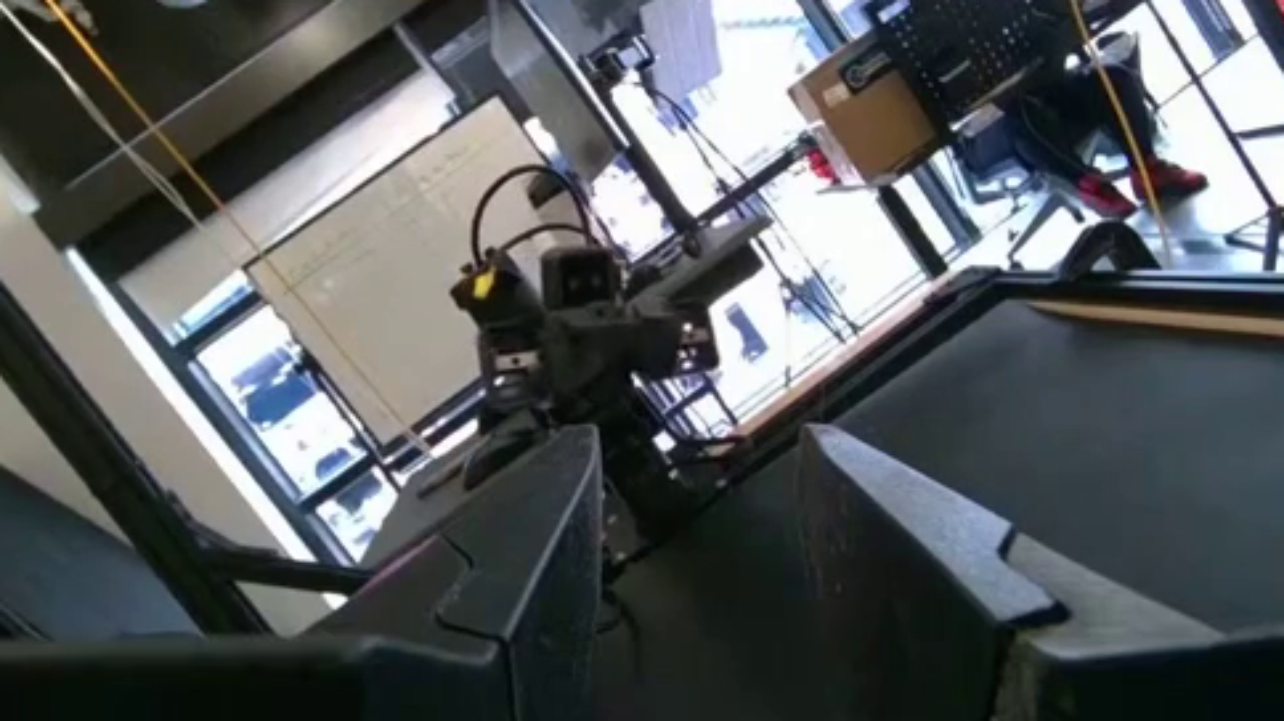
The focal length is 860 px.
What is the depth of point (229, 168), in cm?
360.1
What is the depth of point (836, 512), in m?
0.090
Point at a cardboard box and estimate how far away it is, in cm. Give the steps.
Location: (863, 112)
Endpoints: (829, 58), (899, 174)
Span in the image = sqrt((899 - 829)**2 + (174 - 58)**2) = 135 px
Physical span ~ 37.7 cm
Distance = focal length * physical span / span in the image = 860 * 37.7 / 135 = 240.2 cm
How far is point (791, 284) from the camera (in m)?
3.729
